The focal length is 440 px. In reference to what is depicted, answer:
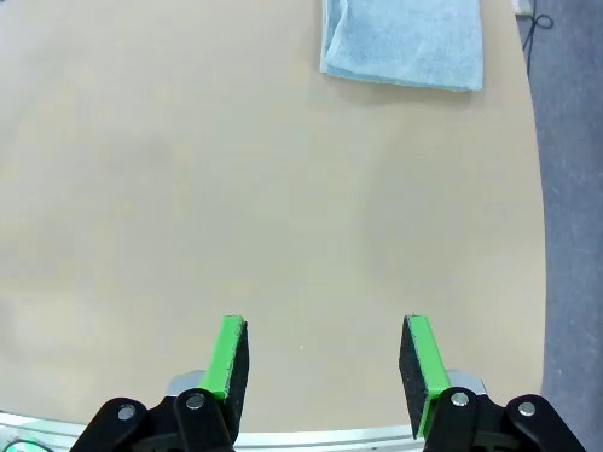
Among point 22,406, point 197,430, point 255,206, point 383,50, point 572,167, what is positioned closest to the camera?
point 197,430

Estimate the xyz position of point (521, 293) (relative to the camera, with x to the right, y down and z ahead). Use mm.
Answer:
(237, 72, 430)

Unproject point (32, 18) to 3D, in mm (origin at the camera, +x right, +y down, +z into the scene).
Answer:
(-367, -281, 470)

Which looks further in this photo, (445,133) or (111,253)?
(111,253)

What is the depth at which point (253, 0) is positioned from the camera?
17.36 inches

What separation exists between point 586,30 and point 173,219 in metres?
1.51

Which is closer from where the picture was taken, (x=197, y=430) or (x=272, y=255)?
(x=197, y=430)

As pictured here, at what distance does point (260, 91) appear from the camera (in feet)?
1.46

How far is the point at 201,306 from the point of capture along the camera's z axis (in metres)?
0.46

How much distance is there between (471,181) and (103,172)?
0.41 metres

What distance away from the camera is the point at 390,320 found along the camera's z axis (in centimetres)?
44.5

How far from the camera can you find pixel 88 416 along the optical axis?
19.24 inches

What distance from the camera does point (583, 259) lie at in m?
1.25

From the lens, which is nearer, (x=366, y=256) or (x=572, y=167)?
(x=366, y=256)

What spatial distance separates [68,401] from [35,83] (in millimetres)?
415

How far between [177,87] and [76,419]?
17.38 inches

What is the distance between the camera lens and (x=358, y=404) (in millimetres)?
453

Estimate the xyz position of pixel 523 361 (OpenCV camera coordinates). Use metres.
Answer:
(0.249, 0.152, 0.433)

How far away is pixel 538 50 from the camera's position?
1224 mm

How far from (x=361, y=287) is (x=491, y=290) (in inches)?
5.50

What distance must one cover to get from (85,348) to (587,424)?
167.0 cm

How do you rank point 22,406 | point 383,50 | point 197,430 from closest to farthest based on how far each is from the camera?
point 197,430
point 383,50
point 22,406

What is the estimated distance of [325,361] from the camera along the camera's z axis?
454 millimetres
